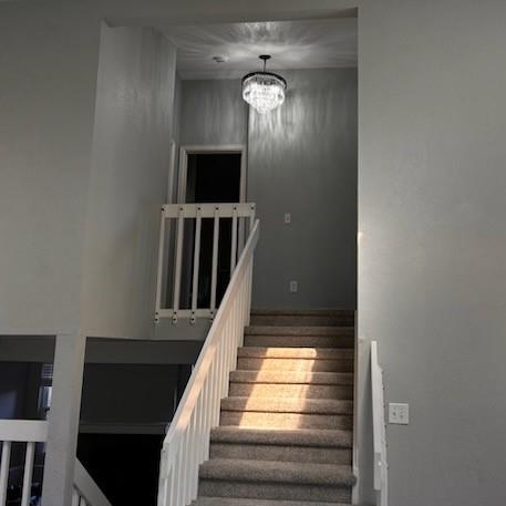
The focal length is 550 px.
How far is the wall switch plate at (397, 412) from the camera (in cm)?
307.4
